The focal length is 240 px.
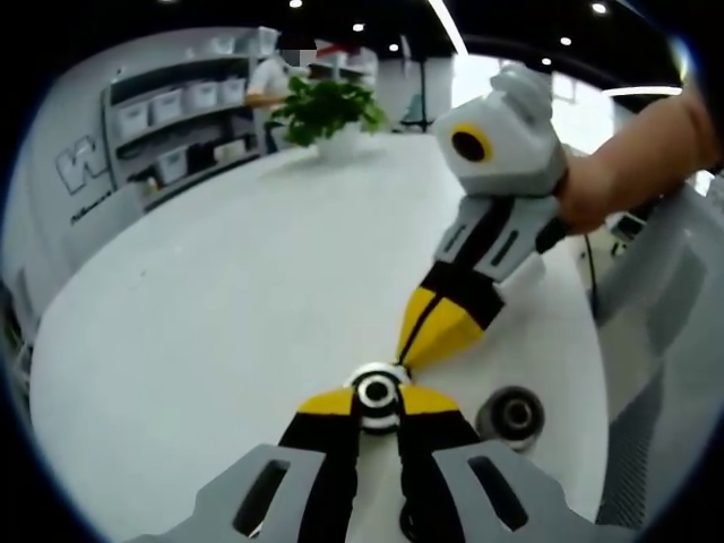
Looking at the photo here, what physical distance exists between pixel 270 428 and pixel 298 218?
0.305 m

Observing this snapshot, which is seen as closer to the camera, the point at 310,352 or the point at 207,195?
the point at 310,352

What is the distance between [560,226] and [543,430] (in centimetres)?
13.1

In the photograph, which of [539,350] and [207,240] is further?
[207,240]

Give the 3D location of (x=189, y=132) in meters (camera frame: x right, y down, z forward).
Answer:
(-1.793, -1.443, 1.547)

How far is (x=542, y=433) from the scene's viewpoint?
0.100m

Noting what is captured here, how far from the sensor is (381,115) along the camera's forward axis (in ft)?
2.086

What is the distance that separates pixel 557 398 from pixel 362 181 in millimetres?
498

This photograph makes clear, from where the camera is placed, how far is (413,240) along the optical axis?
0.929 ft

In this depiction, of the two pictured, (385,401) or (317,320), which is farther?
(317,320)

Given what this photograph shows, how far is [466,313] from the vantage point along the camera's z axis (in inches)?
4.53

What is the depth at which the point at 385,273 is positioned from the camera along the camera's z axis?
236 mm

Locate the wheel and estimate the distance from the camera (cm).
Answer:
(376, 388), 12.7 cm

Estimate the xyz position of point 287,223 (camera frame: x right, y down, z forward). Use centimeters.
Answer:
(-12.5, -8.3, 34.4)

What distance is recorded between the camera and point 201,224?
1.293 feet

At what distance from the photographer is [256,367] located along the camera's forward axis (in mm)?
156

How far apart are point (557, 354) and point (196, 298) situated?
35.7 cm

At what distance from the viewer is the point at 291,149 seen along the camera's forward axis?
112.0 centimetres
